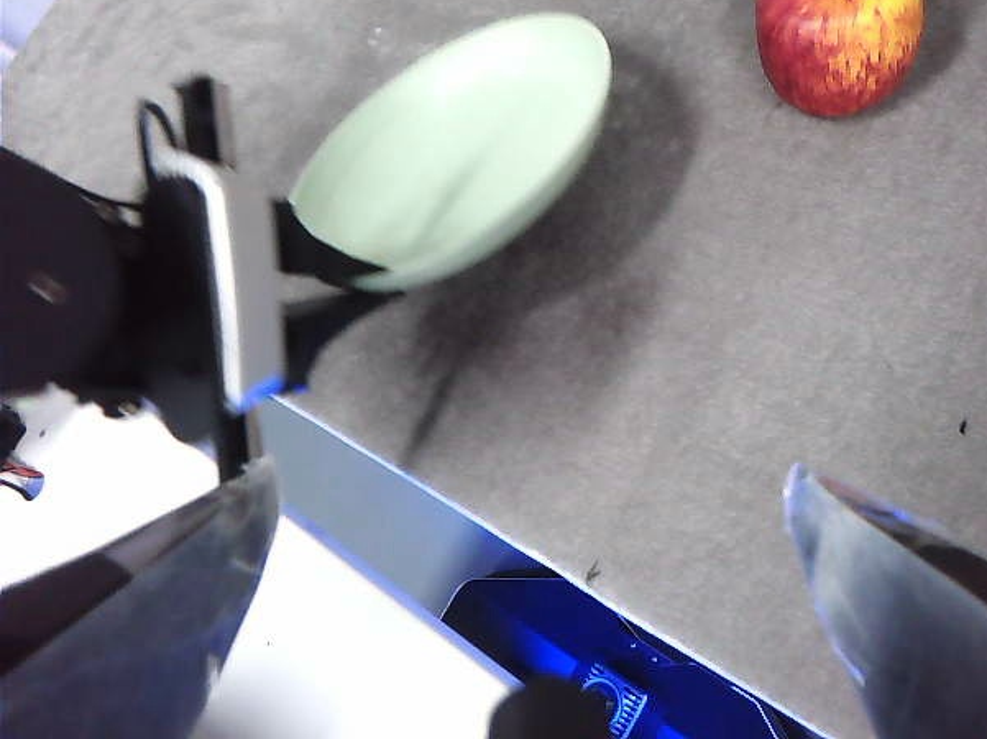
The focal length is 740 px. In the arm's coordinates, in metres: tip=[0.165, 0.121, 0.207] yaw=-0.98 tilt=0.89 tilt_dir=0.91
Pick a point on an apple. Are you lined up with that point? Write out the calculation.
Apple: at (838, 12)
Going straight down, the gripper lands at: (709, 615)
Error right in the picture ≈ 0.085 m
Error up in the picture ≈ 0.224 m
Picture right, in the arm's axes = (cos(yaw), sin(yaw)) = (cos(-0.98), sin(-0.98)) = (0.557, -0.830)
Picture up, in the arm's axes = (-sin(yaw), cos(yaw)) = (0.830, 0.557)
Move = error right * picture right + error up * picture up = 0.085 * (0.557, -0.830) + 0.224 * (0.830, 0.557) = (0.233, 0.054) m
Goal = tip + move = (0.165, 0.121) + (0.233, 0.054) = (0.398, 0.175) m
Distance to move = sqrt(0.233^2 + 0.054^2) = 0.239 m
Lined up (within 0.02 m)? 0.239 >= 0.02, so no
